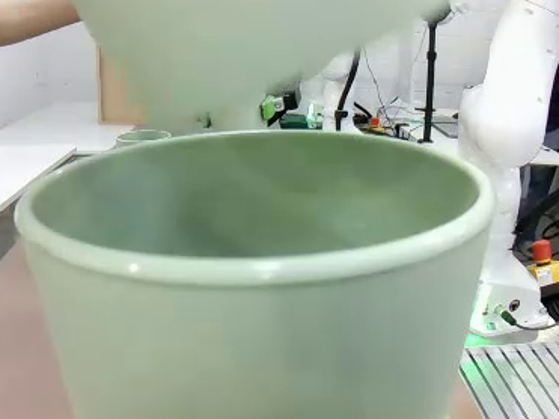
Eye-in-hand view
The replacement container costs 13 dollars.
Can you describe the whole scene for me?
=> A pale green, round-rimmed container fills the foreground, with another pale green shape blurred above it. Behind it is a bright white workspace with white robot arms, cables and assorted equipment on a table.
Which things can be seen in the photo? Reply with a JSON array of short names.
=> ["pale green container", "blurred pale green shape", "white robot arm", "black cables", "red and yellow button", "slotted metal surface", "white table", "white wall"]
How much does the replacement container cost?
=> The replacement container costs 13 dollars.
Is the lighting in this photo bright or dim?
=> The lighting is bright.
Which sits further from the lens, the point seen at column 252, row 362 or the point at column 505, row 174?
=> The point at column 505, row 174.
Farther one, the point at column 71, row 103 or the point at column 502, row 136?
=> The point at column 71, row 103.
